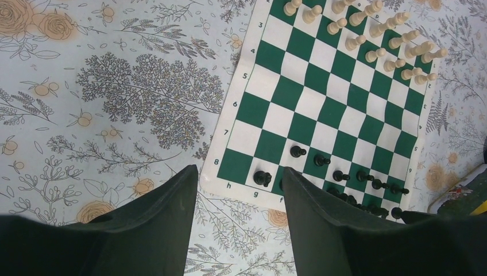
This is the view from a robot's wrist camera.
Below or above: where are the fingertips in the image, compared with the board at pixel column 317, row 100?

below

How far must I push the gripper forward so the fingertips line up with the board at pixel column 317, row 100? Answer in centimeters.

18

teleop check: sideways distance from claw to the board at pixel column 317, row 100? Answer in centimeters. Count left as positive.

-10

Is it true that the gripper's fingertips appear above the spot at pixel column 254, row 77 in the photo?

no

